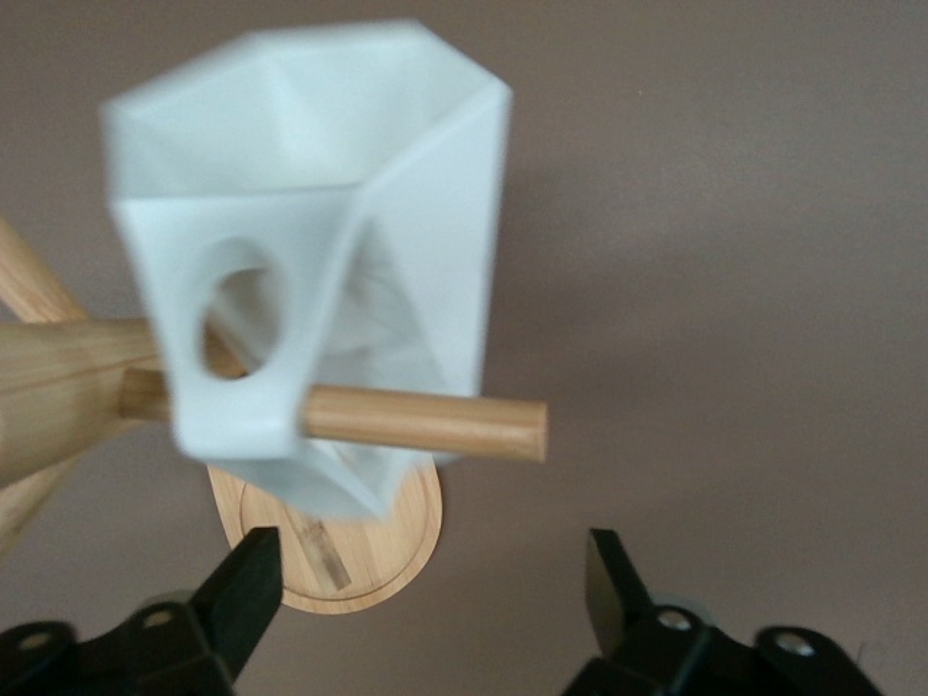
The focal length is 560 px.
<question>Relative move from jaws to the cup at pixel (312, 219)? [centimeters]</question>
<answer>Left by 1.9 centimeters; up by 9.2 centimeters; back by 5.2 centimeters.</answer>
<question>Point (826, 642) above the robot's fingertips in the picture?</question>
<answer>No.</answer>
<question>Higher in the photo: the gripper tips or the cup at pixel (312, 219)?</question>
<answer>The cup at pixel (312, 219).</answer>
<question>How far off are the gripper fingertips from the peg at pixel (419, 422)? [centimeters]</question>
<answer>8.6 centimeters.</answer>
